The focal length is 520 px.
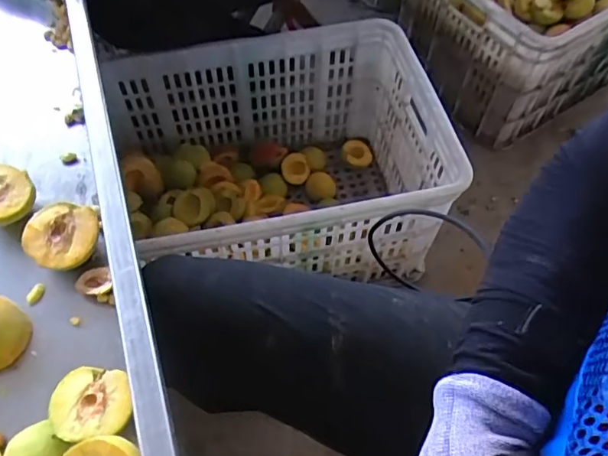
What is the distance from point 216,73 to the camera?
870 millimetres

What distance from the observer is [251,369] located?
440mm

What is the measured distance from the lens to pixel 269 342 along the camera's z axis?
1.427ft

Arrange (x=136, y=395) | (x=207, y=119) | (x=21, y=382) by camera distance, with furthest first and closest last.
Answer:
(x=207, y=119) > (x=21, y=382) > (x=136, y=395)

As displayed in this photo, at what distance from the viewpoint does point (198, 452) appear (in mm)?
760

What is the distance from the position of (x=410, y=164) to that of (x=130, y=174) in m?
0.459

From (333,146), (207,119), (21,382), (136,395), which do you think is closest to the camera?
(136,395)

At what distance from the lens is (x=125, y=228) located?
1.406 feet

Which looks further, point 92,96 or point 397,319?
point 92,96

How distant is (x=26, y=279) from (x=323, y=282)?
0.876ft

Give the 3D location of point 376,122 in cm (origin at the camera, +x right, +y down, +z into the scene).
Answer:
(14.4, -20.8, 102.2)

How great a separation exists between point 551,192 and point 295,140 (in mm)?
747

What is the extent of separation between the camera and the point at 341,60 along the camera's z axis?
902 mm

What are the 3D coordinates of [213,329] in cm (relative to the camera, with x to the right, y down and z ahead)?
(-7.5, 8.4, 43.0)

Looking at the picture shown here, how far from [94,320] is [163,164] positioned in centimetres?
56.9

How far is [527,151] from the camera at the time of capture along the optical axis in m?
1.079

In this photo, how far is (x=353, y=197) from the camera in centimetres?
101.6

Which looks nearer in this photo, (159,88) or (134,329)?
(134,329)

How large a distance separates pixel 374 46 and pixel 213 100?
0.296m

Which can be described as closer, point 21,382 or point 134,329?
point 134,329

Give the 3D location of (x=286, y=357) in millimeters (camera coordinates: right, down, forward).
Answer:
(-15, 110, 438)

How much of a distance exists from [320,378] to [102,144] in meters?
0.287

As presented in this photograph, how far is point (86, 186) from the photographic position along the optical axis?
51.8 centimetres
